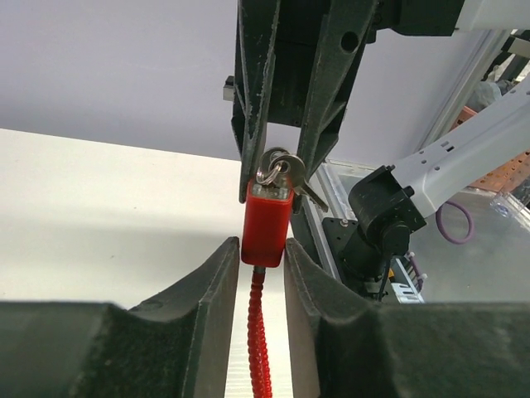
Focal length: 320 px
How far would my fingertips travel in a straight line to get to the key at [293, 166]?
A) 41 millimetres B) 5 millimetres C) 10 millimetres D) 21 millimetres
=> A)
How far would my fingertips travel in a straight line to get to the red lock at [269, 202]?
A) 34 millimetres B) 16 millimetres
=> A)
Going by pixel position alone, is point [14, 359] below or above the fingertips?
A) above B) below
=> B)
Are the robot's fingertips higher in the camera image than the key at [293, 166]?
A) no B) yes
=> A)
